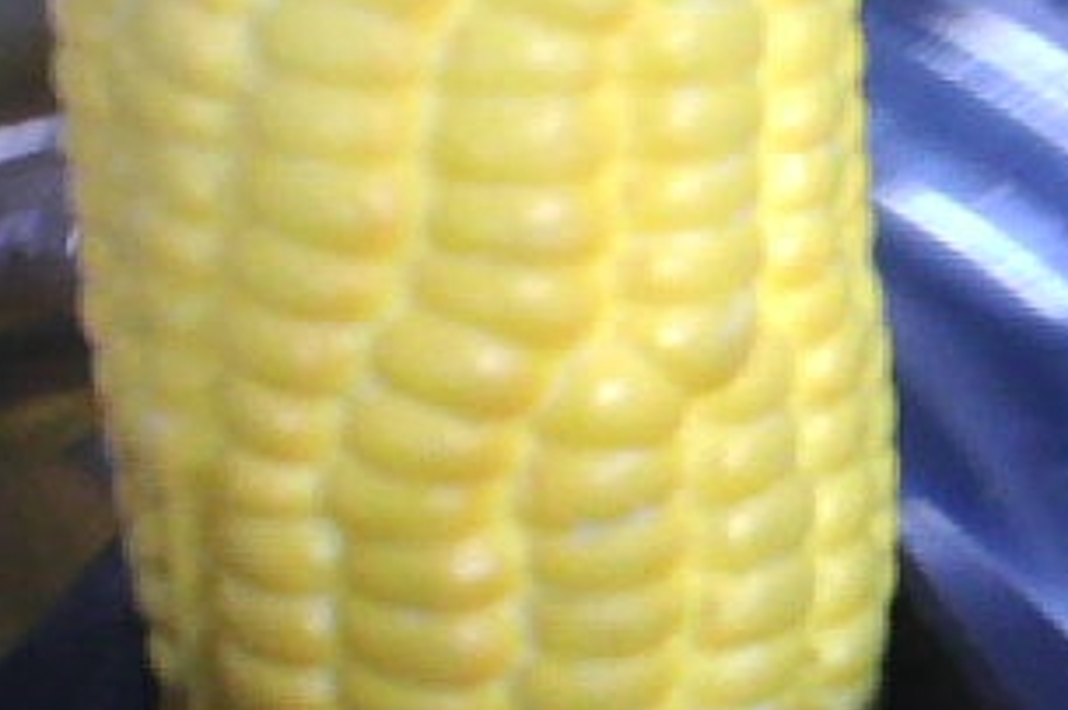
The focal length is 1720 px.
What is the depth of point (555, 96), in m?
0.078
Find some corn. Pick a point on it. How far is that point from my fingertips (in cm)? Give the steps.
Where the fingertips would meet: pixel (529, 640), depth: about 12.0 cm
Corn: pixel (463, 64), depth: about 7.7 cm
Forward = object depth - fingertip depth = 7.7 - 12.0 = -4.3 cm
Right of the fingertips: about -0.3 cm
Down from the fingertips: about -3.7 cm
Total distance = sqrt(forward^2 + right^2 + down^2) = sqrt((-4.3)^2 + (-0.3)^2 + (-3.7)^2) = 5.7 cm
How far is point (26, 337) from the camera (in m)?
0.164
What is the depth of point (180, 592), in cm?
9.1
